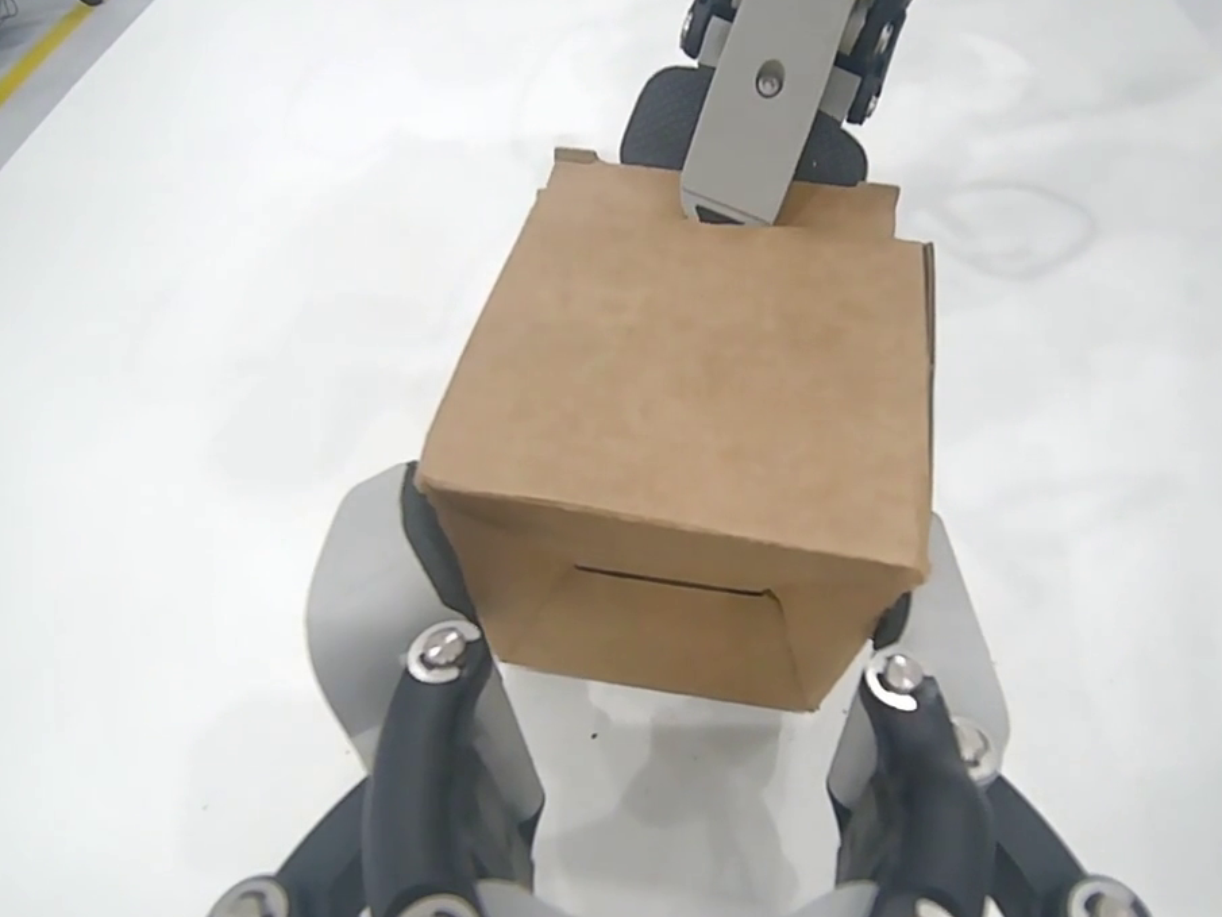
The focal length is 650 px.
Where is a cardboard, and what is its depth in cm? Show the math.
Position in the image: (678, 459)
Endpoints: (443, 402), (930, 458)
Size in pixels = sqrt((930 - 443)^2 + (458 - 402)^2) = 490 px
True size ≈ 7.5 cm
Depth = focal length * true size / size in pixels = 650 * 7.5 / 490 = 9.9 cm
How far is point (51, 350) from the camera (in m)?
0.216
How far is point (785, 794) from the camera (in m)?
0.153
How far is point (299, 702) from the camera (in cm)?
16.1
